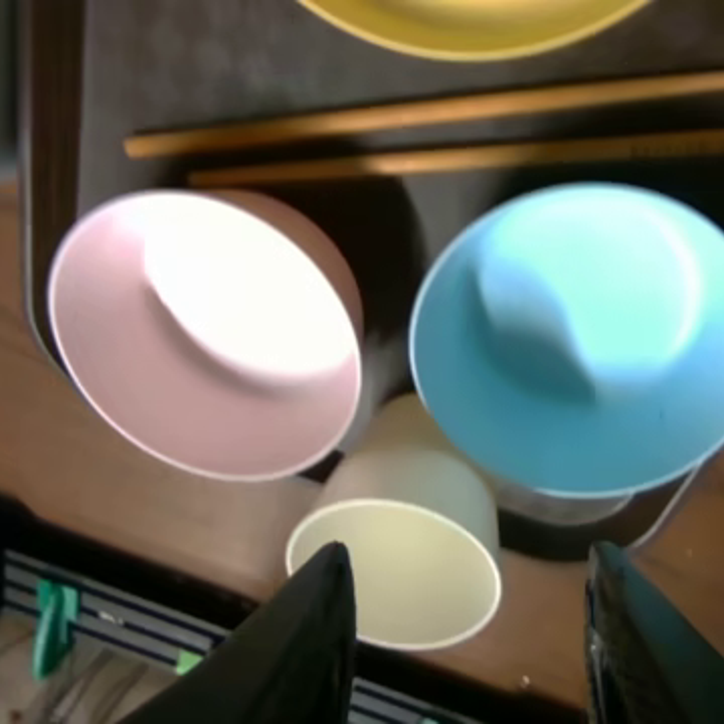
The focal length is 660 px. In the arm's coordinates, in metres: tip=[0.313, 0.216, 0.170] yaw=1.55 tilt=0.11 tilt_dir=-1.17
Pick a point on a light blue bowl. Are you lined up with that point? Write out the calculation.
Light blue bowl: pixel (590, 344)
Going straight down, the gripper lands at: (509, 241)
Error right in the picture ≈ 0.035 m
Error up in the picture ≈ -0.042 m
Picture right, in the arm's axes = (cos(yaw), sin(yaw)) = (cos(1.55), sin(1.55)) = (0.021, 1.000)
Picture up, in the arm's axes = (-sin(yaw), cos(yaw)) = (-1.000, 0.021)
Move = error right × picture right + error up × picture up = 0.035 × (0.021, 1.000) + (-0.042) × (-1.000, 0.021) = (0.043, 0.034) m
Target = tip + move = (0.313, 0.216) + (0.043, 0.034) = (0.356, 0.250) m
Length of the move = √(0.043² + 0.034²) = 0.055 m
Lined up (within 0.02 m)? 0.055 ≥ 0.02, so no
